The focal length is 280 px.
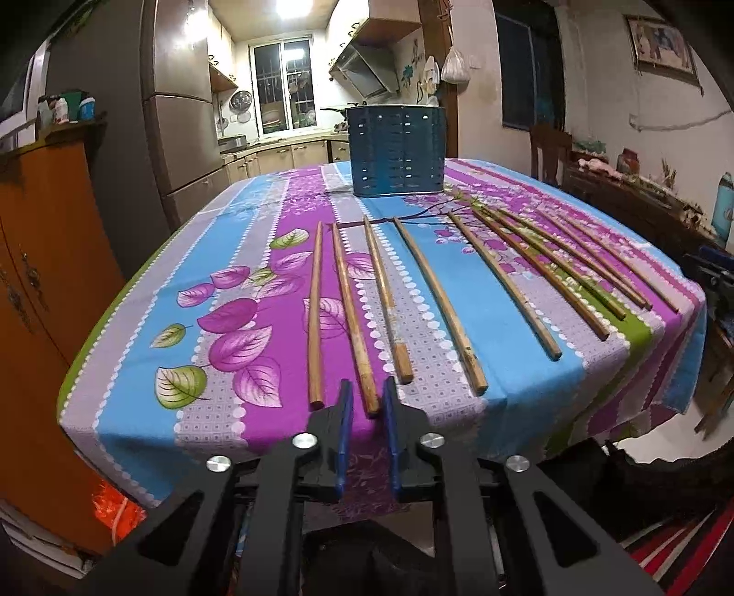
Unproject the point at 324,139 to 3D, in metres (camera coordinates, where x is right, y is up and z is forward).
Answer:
(-0.440, 1.830, 2.567)

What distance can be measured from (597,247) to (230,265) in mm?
428

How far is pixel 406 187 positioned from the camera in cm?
39.8

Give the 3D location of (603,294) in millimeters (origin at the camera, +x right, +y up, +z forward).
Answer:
(205, 16, 180)

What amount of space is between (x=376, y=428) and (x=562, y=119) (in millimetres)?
2696

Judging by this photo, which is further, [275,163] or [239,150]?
[275,163]

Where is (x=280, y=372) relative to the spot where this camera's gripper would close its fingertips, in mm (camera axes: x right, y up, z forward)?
(-46, 2, 17)

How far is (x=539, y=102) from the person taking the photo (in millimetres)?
1388

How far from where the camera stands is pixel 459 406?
12.4 centimetres

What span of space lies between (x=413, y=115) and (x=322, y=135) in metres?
2.848

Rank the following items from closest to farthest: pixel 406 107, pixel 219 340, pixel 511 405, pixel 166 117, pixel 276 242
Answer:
pixel 511 405
pixel 219 340
pixel 276 242
pixel 406 107
pixel 166 117

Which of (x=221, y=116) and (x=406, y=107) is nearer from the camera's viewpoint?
(x=406, y=107)

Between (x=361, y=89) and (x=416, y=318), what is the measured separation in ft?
10.053

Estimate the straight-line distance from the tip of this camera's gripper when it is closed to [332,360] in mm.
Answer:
30

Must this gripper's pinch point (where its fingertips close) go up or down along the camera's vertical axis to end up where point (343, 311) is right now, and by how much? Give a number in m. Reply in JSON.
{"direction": "up", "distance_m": 0.035}

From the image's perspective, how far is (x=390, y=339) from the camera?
162 mm

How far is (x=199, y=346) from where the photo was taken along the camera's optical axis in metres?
0.166

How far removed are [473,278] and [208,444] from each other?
0.685 ft

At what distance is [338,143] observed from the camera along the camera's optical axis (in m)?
2.034

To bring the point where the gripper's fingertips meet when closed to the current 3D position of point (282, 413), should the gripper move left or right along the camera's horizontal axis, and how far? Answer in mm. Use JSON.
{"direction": "left", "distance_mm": 40}

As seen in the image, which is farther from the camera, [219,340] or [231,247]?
[231,247]

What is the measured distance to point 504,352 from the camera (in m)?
0.147

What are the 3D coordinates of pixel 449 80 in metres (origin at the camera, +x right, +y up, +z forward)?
(0.466, 1.306, 1.133)

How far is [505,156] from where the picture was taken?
5.034ft

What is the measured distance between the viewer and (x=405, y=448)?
0.073 m

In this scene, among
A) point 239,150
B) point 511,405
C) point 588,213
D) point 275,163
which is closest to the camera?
point 511,405

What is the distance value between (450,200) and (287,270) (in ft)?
0.896
